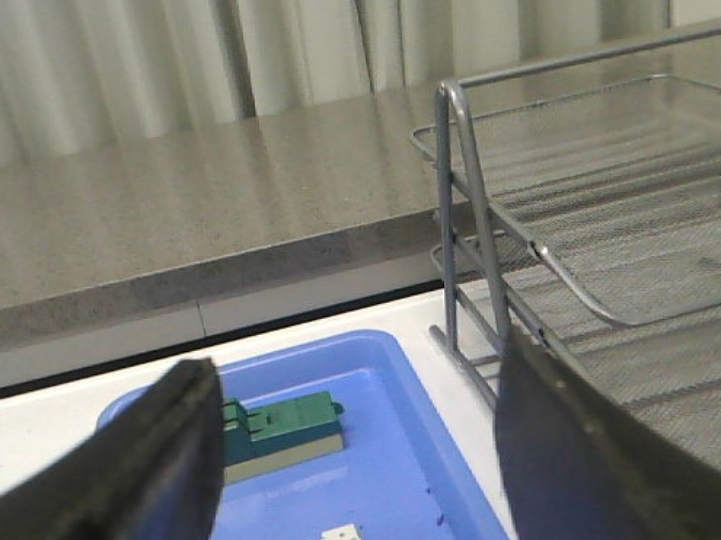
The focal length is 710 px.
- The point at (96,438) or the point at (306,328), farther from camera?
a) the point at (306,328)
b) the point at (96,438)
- a) the point at (306,328)
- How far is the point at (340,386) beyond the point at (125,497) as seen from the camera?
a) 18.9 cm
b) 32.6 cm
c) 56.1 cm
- c) 56.1 cm
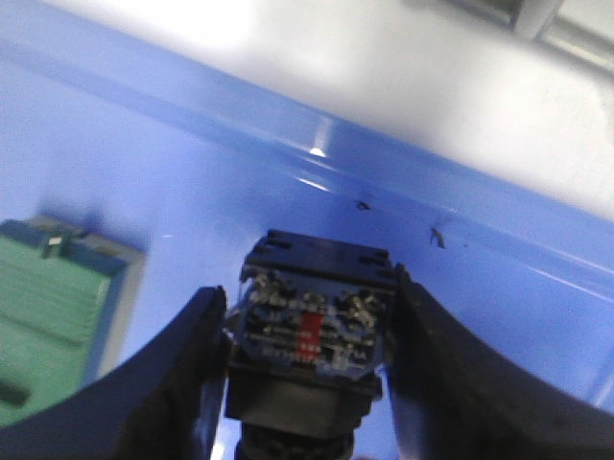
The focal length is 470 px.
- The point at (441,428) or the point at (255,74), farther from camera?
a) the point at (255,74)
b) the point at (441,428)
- a) the point at (255,74)
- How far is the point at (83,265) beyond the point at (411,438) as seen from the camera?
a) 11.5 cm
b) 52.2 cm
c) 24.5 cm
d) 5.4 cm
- d) 5.4 cm
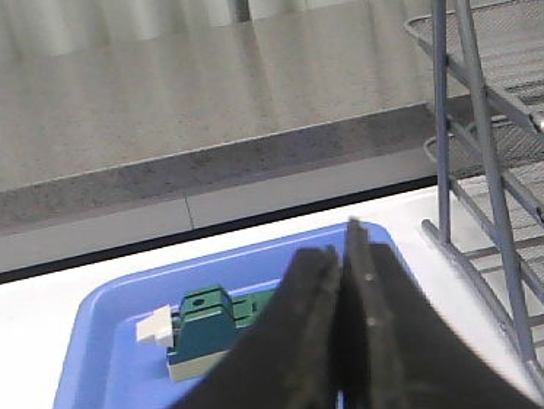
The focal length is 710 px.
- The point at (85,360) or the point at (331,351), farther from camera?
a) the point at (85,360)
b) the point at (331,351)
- a) the point at (85,360)
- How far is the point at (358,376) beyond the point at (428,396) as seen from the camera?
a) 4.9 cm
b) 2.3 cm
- b) 2.3 cm
